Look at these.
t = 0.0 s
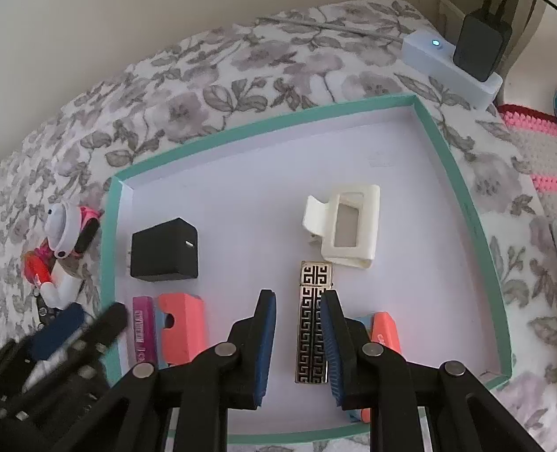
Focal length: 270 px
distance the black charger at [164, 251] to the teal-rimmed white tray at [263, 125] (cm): 12.5
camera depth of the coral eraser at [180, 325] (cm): 17.4
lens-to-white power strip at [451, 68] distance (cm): 19.8
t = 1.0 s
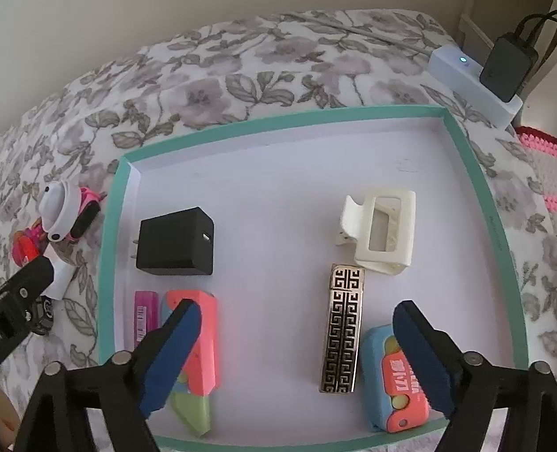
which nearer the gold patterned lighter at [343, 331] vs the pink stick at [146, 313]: gold patterned lighter
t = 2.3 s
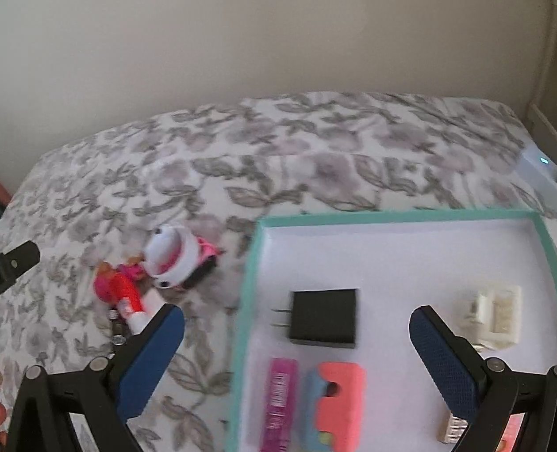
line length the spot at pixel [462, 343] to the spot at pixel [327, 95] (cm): 42.2
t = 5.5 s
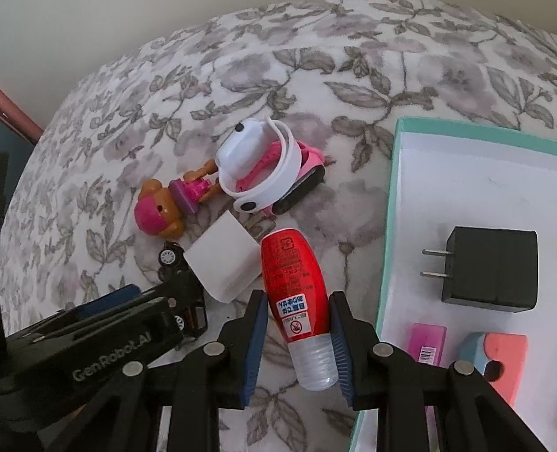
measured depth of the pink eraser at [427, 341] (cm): 11.5
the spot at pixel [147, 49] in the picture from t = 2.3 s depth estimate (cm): 41.3
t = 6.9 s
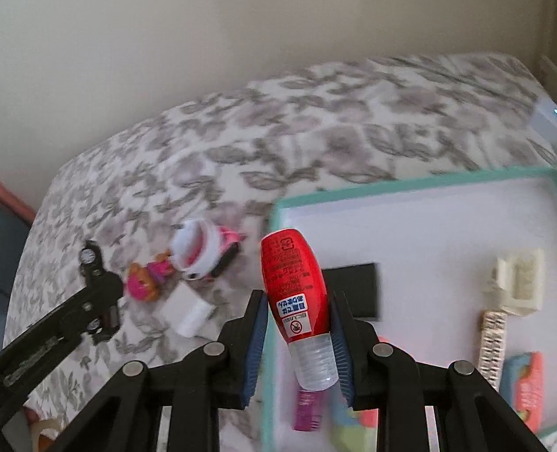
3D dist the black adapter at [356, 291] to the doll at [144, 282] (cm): 22.1
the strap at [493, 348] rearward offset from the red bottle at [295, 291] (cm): 2.3
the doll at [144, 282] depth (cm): 27.0
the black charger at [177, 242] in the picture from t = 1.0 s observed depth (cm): 16.9
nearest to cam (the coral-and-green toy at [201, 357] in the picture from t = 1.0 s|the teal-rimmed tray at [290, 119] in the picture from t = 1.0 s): coral-and-green toy
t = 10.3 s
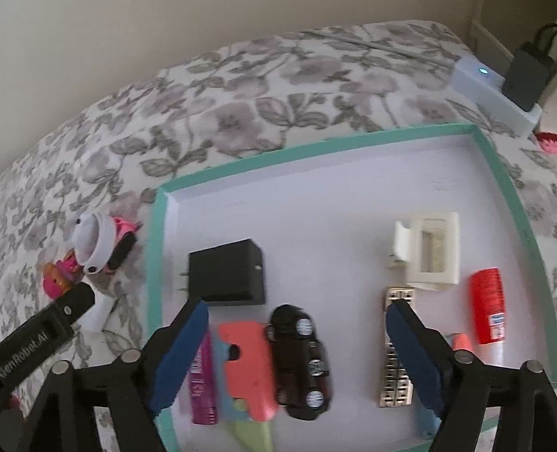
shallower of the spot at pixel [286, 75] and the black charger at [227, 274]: black charger at [227, 274]
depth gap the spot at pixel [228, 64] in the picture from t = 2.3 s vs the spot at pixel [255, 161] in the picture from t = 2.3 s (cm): 11.1
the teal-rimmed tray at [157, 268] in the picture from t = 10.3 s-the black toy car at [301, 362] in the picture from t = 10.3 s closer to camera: black toy car
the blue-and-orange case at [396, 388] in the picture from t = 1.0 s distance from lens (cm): 12.5
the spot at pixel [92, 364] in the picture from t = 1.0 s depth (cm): 17.7
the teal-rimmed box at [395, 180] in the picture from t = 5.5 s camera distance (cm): 13.5
